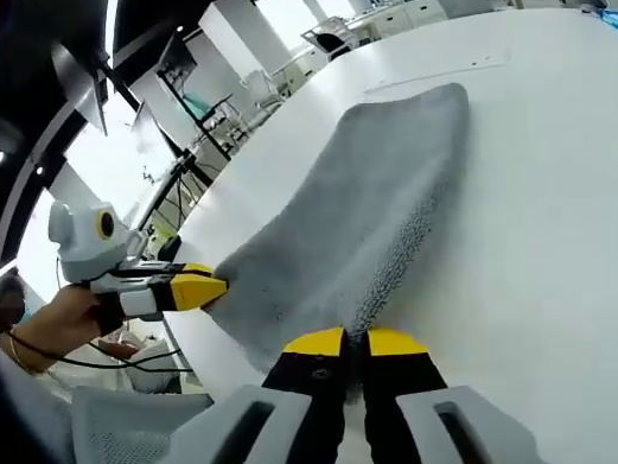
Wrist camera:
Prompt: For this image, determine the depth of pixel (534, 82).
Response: 18.2 centimetres

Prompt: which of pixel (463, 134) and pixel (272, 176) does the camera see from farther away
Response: pixel (272, 176)

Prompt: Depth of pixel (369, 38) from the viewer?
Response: 224.6 centimetres

